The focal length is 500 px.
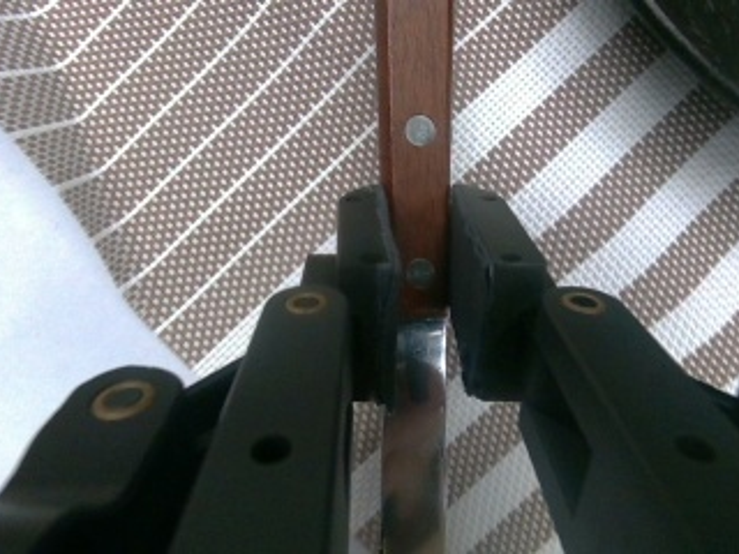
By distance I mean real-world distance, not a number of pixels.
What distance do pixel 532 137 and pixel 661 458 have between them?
0.09m

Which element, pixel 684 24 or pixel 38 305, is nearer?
pixel 684 24

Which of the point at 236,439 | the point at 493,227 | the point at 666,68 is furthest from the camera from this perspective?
the point at 666,68

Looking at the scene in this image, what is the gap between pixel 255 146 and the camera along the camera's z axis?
121 millimetres

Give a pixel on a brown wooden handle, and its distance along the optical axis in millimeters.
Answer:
(416,116), 92 millimeters

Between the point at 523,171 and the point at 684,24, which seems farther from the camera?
the point at 523,171

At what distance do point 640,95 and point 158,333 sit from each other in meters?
0.13

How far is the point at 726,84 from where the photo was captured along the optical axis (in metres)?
0.09

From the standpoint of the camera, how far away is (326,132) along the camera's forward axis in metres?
0.12

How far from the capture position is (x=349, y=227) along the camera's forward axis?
8.8 cm

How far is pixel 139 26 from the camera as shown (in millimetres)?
122

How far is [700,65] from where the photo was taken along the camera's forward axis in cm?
9.1

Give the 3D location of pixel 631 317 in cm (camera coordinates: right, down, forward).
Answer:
(3.8, 0.6, 7.2)

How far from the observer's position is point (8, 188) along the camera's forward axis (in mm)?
125

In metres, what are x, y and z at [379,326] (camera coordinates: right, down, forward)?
(0.002, 0.008, 0.080)

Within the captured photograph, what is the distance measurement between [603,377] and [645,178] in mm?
76

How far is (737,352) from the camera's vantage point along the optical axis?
116 mm

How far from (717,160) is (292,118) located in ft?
0.33
